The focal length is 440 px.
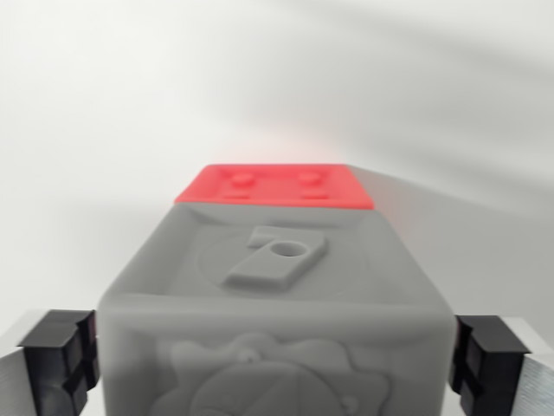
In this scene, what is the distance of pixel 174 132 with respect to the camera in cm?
16.4

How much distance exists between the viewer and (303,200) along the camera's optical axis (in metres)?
0.12

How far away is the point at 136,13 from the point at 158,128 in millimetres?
39

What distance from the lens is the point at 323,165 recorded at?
0.17 m

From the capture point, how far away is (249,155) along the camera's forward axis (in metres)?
0.17

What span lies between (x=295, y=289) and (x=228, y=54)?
0.10 metres

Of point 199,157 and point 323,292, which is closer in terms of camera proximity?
point 323,292

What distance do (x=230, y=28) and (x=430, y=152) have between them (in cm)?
8.6

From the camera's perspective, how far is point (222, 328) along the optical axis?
7.0cm

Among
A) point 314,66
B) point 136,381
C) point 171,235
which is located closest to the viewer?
point 136,381

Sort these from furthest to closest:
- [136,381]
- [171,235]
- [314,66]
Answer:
[314,66] > [171,235] > [136,381]

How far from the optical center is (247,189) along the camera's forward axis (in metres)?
0.14

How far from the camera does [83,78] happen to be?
0.16m

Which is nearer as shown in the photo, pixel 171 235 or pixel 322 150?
pixel 171 235

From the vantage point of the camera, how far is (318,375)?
0.07m

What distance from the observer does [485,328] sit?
0.10 metres

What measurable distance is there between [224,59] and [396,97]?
0.06 m

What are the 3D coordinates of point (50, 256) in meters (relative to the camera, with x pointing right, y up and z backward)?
(-0.094, -0.019, -0.179)

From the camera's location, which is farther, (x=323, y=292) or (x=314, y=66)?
(x=314, y=66)

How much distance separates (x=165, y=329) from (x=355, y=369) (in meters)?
0.03

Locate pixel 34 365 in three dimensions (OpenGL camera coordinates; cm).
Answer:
(-5.0, -3.1, -8.9)

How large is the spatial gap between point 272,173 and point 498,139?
0.09 meters

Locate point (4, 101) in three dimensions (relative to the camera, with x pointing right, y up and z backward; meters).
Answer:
(-0.102, 0.039, -0.161)
